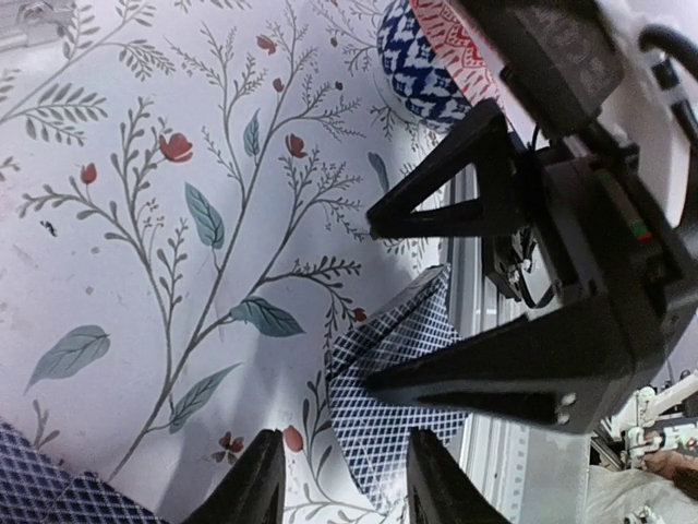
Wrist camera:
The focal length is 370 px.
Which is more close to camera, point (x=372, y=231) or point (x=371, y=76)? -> Point (x=372, y=231).
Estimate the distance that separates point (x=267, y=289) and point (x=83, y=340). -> Approximately 65 mm.
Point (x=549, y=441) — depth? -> Approximately 323 mm.
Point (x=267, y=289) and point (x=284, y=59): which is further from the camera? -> Point (x=284, y=59).
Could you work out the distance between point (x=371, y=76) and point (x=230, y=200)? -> Approximately 146 mm.
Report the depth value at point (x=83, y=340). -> Approximately 79 mm.
